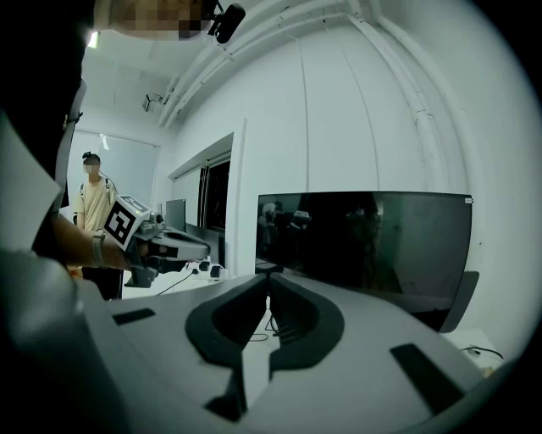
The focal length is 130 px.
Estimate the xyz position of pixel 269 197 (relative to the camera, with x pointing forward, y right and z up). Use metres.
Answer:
(0.434, -0.004, 0.055)

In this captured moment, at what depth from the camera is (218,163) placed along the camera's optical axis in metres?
1.32

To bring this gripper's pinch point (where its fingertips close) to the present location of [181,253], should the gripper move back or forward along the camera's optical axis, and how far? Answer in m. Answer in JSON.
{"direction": "forward", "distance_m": 0.081}

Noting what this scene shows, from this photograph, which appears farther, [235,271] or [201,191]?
[201,191]

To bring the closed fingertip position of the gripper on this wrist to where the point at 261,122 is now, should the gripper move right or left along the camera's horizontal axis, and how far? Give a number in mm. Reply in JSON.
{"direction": "left", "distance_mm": 58}

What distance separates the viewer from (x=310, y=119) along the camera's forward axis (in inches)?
22.39

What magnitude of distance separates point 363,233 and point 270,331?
0.43 m

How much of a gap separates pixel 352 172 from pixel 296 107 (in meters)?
0.51

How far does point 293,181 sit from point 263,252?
37.2 centimetres

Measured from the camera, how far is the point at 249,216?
0.78m

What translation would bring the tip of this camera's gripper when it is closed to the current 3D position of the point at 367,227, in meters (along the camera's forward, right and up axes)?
(0.153, 0.237, 0.019)

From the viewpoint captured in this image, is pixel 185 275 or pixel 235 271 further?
pixel 235 271

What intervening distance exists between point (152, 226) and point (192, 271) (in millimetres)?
595

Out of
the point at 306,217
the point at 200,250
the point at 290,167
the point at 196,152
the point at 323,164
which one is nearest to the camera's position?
the point at 200,250

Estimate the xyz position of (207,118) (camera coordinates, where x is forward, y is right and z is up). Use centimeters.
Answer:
(124.5, -77.4, 115.2)

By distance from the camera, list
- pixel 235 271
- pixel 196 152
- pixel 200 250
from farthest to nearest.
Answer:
pixel 196 152, pixel 235 271, pixel 200 250

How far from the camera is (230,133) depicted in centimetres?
91.2

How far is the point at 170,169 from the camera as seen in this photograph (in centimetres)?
196.2

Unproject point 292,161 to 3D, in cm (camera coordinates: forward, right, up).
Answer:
(62.6, 11.2, 26.6)

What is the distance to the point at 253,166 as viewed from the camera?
0.77m

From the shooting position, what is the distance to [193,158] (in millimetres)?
1360

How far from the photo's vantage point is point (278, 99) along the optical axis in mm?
684

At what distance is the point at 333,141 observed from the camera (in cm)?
51.1

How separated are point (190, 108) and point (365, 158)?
9.628ft

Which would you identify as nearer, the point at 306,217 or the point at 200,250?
the point at 200,250

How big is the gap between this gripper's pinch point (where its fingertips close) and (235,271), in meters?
0.84

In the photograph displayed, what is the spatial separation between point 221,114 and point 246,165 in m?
0.80
